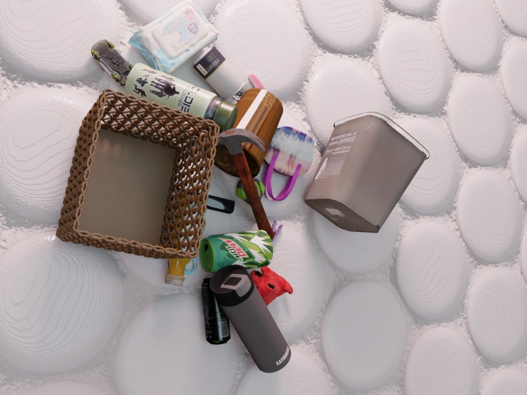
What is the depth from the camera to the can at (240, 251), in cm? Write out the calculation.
Opposite edges: (199, 255), (273, 247)
Real size across the view: about 16.2 cm
Apparent size = sqrt((273 - 199)^2 + (255 - 247)^2) = 74 px
Focal length: about 500 px
Distance from the camera = focal length * real size / apparent size = 500 * 16.2 / 74 = 109.5 cm
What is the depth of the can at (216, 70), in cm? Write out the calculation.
Opposite edges: (200, 52), (240, 96)
Real size across the view: about 13.4 cm
Apparent size = sqrt((240 - 200)^2 + (96 - 52)^2) = 59 px
Distance from the camera = focal length * real size / apparent size = 500 * 13.4 / 59 = 113.6 cm
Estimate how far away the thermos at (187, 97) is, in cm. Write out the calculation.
Opposite edges: (127, 75), (235, 120)
Real size across the view: about 24.0 cm
Apparent size = sqrt((235 - 127)^2 + (120 - 75)^2) = 117 px
Distance from the camera = focal length * real size / apparent size = 500 * 24.0 / 117 = 102.6 cm
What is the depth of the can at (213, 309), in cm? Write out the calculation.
Opposite edges: (209, 278), (216, 344)
Real size across the view: about 14.3 cm
Apparent size = sqrt((216 - 209)^2 + (344 - 278)^2) = 66 px
Distance from the camera = focal length * real size / apparent size = 500 * 14.3 / 66 = 108.3 cm
